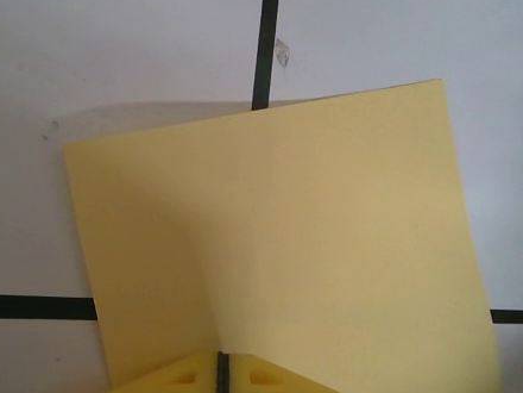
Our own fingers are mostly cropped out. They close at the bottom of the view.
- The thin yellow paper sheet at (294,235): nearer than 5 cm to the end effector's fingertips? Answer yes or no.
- yes
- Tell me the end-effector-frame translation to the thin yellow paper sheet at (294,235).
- right 1.6 cm, then up 2.0 cm, then forward 2.1 cm
